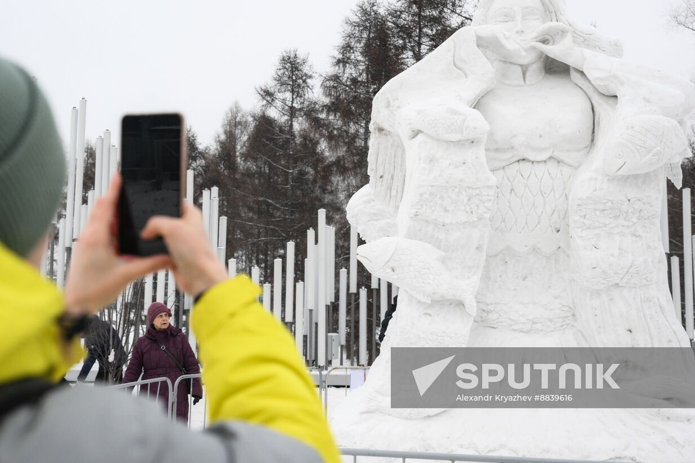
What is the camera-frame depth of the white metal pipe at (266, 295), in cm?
992.2
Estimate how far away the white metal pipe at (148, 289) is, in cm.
910.2
